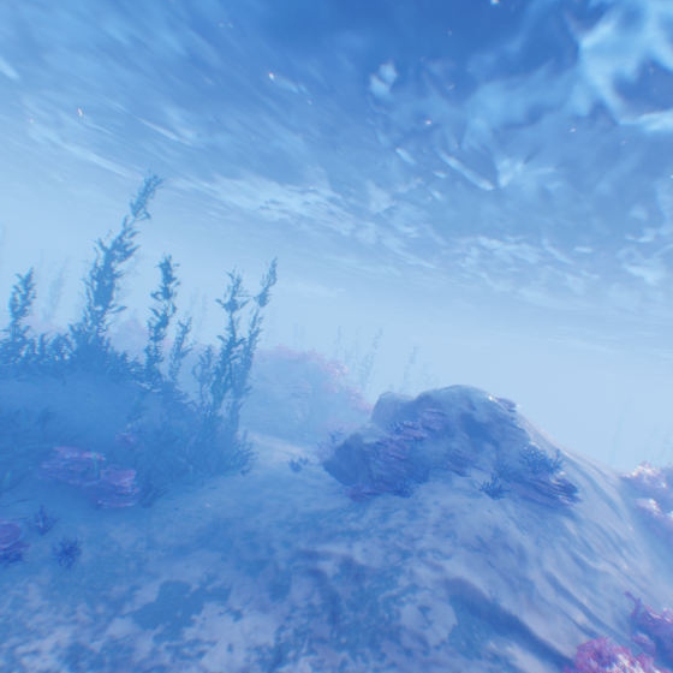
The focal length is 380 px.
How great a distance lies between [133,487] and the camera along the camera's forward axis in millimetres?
9788

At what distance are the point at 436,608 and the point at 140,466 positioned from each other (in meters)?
8.54

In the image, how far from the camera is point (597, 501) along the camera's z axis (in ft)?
33.9

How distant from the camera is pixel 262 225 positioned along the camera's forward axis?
2931 cm

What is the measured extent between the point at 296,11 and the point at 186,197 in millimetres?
20011

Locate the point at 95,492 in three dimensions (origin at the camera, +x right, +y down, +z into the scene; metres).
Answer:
(-5.85, 3.81, 9.34)

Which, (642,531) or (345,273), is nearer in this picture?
(642,531)

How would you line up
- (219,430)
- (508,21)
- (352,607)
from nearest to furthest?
(352,607), (508,21), (219,430)

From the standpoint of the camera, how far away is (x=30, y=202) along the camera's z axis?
45215mm

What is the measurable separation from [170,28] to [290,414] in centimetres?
1562

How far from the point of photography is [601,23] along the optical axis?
322 inches

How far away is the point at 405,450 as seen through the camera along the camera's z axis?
10.2 meters

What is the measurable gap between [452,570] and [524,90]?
11.8 meters

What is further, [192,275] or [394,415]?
[192,275]

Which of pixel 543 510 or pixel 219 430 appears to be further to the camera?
pixel 219 430

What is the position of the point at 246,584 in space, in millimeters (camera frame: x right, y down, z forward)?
(-1786, 4985, 7516)

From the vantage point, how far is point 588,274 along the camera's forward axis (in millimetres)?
21518

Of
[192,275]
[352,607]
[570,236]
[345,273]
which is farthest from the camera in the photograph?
[192,275]

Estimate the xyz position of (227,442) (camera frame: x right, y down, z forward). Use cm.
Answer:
(-427, 423, 1508)

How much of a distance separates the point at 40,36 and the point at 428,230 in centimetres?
1762

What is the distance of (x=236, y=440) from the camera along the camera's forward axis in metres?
14.9

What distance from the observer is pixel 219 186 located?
78.0 ft

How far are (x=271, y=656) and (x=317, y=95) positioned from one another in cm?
1478
